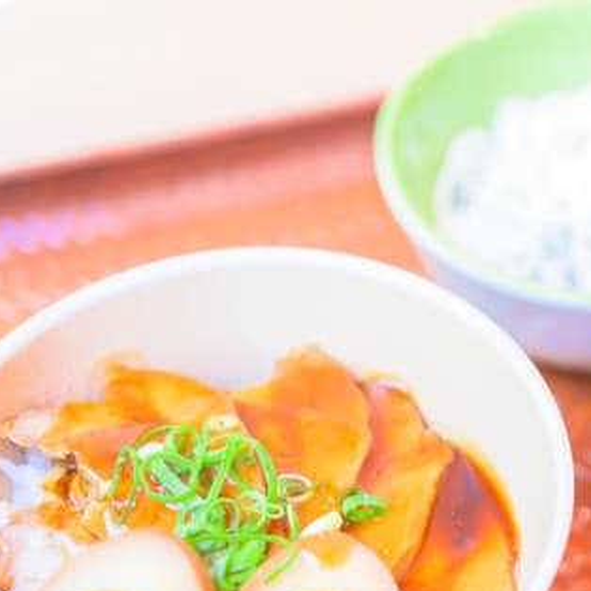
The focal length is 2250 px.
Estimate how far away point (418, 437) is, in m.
0.526
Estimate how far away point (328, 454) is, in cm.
51.0
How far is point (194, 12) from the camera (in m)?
0.702
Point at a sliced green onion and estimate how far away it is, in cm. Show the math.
Position in the image: (223, 497)
Edges: (115, 460), (373, 518)
Size in pixels = sqrt((373 - 115)^2 + (518 - 460)^2) = 264 px
Physical size ≈ 5.8 cm
Distance from the camera = focal length * physical size / size in pixels = 2250 * 5.8 / 264 = 49.4 cm
